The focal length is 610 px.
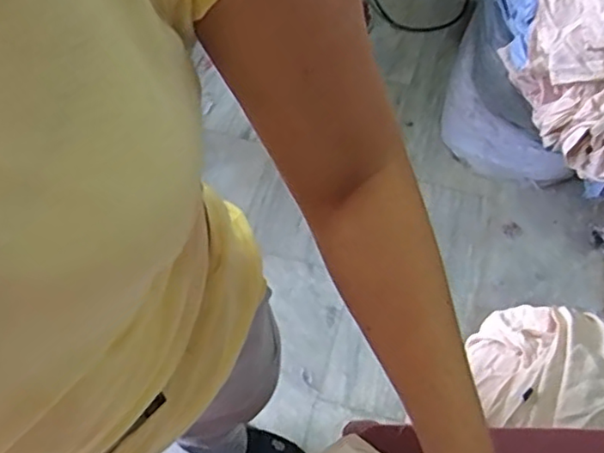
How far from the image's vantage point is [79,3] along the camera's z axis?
0.210 metres

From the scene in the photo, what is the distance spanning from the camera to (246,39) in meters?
0.286

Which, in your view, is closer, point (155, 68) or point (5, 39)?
point (5, 39)

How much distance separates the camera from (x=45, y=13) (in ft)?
0.668

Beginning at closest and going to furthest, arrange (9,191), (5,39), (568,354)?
1. (5,39)
2. (9,191)
3. (568,354)

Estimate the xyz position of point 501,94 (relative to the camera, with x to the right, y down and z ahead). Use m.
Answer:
(0.444, -0.293, 1.311)

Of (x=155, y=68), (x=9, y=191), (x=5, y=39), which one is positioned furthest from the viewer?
(x=155, y=68)

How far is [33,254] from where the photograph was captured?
0.239 m

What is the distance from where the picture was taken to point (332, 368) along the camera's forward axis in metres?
1.406

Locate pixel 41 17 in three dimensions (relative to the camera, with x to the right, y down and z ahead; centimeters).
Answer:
(-8.0, -6.6, 20.3)

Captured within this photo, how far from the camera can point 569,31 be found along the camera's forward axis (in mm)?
1104

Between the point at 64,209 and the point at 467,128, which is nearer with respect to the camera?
the point at 64,209

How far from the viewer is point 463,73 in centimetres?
144.4

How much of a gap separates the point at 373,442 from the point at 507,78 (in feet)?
3.193

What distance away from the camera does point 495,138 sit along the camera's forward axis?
1433mm

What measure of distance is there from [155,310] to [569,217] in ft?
4.399

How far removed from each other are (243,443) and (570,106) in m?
0.923

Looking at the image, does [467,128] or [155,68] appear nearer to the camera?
[155,68]

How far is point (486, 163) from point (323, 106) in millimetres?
1265

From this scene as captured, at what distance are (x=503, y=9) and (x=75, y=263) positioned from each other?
48.98 inches

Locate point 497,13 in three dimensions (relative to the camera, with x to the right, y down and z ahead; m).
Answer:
(0.433, -0.470, 1.306)

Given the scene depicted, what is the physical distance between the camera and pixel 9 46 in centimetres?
20.1

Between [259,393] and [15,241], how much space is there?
402 millimetres
